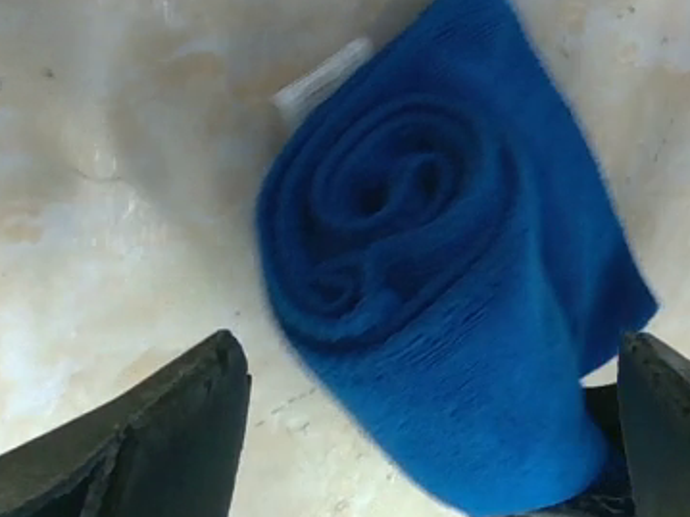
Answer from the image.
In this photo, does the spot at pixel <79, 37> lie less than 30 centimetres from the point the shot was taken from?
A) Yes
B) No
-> A
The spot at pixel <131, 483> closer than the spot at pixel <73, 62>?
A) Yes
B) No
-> A
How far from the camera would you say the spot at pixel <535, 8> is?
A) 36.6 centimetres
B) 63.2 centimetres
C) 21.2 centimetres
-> C
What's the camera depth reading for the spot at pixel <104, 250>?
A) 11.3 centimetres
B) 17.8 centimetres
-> B
